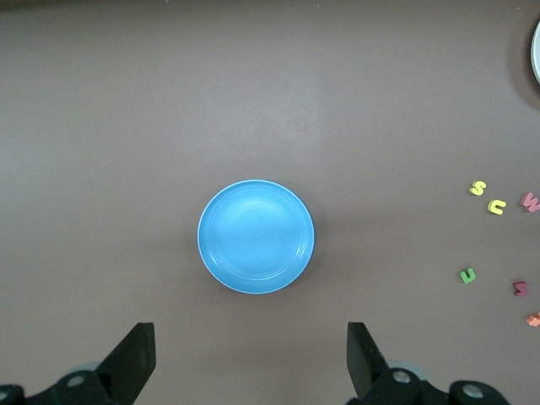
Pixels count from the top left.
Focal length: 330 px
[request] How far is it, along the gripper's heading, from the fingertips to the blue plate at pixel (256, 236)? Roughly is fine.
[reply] 41 centimetres
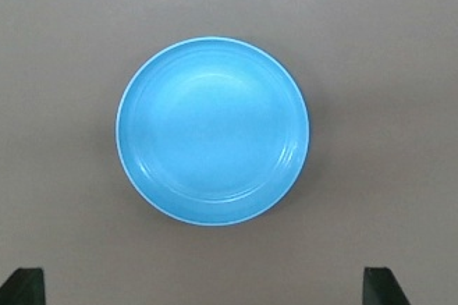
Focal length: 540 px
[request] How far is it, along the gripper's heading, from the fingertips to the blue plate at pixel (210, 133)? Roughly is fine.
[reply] 41 centimetres
